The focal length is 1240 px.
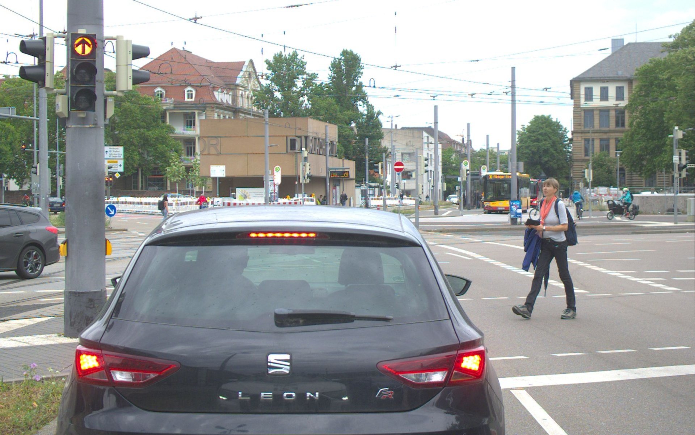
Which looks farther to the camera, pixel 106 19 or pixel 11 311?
pixel 11 311

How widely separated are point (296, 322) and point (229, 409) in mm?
378

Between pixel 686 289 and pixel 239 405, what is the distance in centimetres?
1868

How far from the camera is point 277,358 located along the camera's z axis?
14.1 feet

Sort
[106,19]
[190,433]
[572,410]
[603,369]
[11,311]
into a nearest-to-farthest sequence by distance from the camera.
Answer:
1. [190,433]
2. [572,410]
3. [603,369]
4. [106,19]
5. [11,311]

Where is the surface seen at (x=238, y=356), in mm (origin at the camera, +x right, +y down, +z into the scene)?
(-372, 496, 4321)

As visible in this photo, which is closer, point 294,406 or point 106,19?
point 294,406

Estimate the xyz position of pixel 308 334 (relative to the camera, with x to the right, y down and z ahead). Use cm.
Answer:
(-13, 43, 437)

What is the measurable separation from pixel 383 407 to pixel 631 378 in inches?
269

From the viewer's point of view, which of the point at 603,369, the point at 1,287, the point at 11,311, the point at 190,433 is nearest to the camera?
the point at 190,433

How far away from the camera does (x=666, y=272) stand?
84.5 ft

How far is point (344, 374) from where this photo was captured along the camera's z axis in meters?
4.31

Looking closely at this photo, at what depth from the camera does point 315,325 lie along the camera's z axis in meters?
4.33

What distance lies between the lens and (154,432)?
14.2 ft

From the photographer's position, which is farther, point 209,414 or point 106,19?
point 106,19

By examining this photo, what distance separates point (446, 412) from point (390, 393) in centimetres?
23

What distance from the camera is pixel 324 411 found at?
4279mm

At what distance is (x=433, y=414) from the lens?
172 inches

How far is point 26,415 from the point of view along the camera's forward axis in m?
7.82

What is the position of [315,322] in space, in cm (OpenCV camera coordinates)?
(-10, 38, 434)

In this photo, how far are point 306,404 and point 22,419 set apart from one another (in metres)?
3.93

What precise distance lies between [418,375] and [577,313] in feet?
38.4

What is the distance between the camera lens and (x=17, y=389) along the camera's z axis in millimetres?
9100
